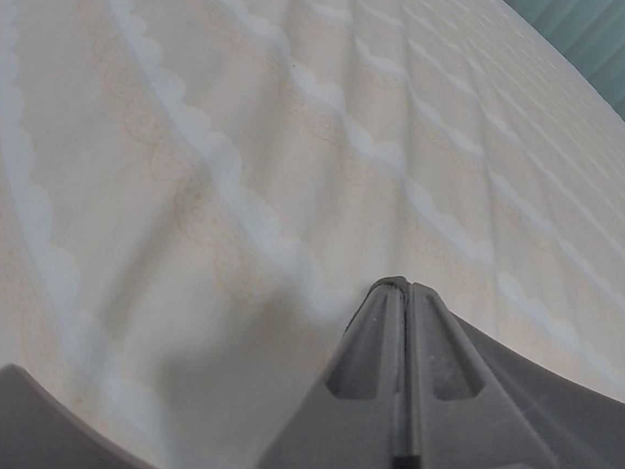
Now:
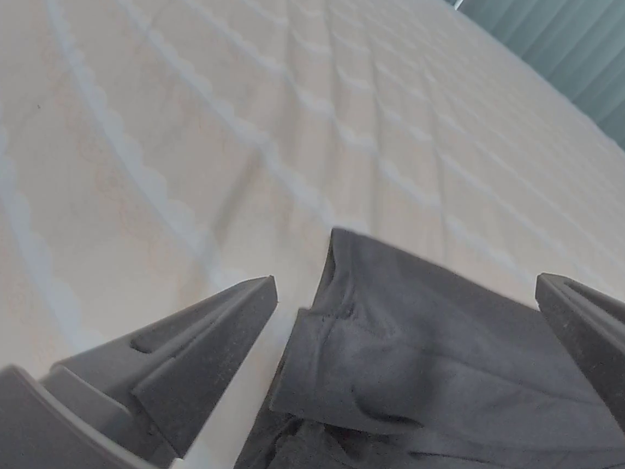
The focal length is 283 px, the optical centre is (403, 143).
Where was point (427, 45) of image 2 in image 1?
[470, 28]
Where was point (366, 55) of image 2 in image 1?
[398, 29]
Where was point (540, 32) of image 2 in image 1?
[583, 30]
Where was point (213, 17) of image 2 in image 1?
out of view
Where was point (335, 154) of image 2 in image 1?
[337, 174]
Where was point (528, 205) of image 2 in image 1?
[589, 245]
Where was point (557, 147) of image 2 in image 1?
[609, 163]
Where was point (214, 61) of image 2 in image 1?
[177, 21]
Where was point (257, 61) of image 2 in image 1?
[241, 23]
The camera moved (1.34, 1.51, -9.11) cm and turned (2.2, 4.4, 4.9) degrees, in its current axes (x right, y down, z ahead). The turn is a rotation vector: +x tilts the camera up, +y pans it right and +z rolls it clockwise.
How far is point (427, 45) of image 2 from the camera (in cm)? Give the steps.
Match in image 1: (470, 28)
Lens distortion: too large to triangulate
Depth: about 56.1 cm
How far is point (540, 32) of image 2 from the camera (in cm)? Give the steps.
Match in image 1: (583, 30)
Lens distortion: too large to triangulate
Depth: about 136.5 cm
